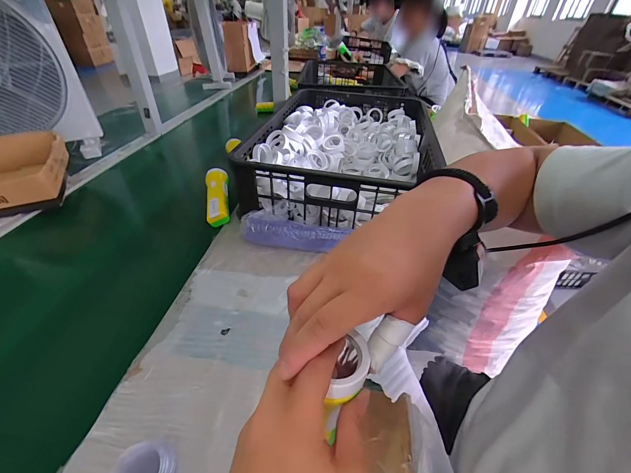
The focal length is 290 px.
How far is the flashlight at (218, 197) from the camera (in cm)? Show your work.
Endpoints: (216, 167), (217, 227)
Actual size ≈ 12.9 cm
Size in pixels = √((217 − 216)² + (227 − 167)²) = 60 px
Distance = focal length × actual size / size in pixels = 290 × 12.9 / 60 = 62.4 cm
